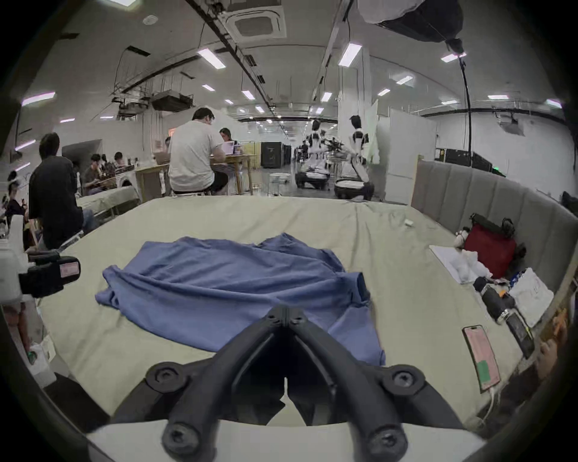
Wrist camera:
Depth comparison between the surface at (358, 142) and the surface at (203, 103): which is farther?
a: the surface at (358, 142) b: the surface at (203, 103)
b
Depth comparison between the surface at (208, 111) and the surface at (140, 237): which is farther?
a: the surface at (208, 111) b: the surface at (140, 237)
a
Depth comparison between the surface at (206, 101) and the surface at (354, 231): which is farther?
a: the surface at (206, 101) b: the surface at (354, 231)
a
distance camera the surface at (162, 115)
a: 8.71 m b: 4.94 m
b
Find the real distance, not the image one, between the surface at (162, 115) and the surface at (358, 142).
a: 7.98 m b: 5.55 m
a
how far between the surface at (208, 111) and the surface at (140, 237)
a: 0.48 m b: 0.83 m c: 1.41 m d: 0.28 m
c
